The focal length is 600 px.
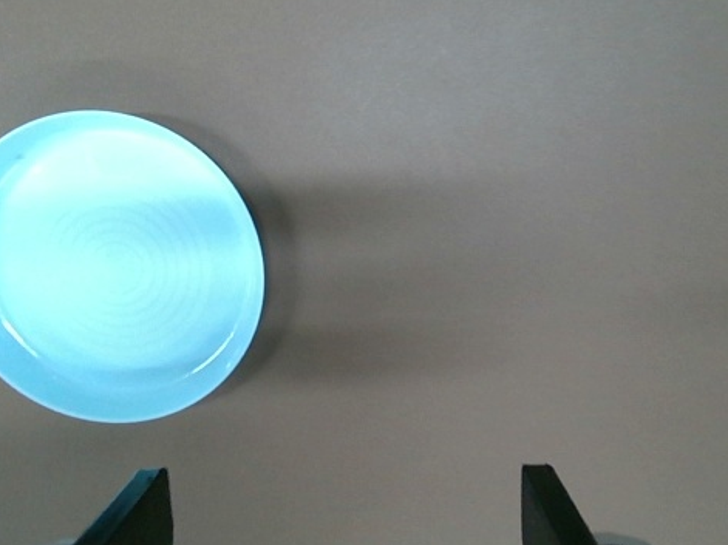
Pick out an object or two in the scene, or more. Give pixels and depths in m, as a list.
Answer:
- plate [105,267]: 0.364 m

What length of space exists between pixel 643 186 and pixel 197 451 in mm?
321

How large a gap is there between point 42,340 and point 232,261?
131 mm

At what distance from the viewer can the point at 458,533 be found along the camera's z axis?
39.5 centimetres

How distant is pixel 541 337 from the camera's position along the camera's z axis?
1.196ft

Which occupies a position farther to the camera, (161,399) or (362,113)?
(161,399)

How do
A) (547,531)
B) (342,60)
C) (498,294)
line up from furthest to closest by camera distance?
1. (498,294)
2. (342,60)
3. (547,531)

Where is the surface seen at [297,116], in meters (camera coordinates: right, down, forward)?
(-0.038, -0.089, 0.341)

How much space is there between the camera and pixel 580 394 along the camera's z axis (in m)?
0.372

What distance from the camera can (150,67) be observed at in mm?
338

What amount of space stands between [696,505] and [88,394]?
1.302ft

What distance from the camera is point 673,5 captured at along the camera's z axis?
321mm

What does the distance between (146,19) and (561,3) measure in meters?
0.231

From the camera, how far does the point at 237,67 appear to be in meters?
0.336

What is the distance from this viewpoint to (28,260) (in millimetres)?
365

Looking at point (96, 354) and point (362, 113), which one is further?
point (96, 354)

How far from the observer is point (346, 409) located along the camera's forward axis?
0.379 meters

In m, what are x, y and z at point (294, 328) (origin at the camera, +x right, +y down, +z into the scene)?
(-0.042, 0.034, 0.369)
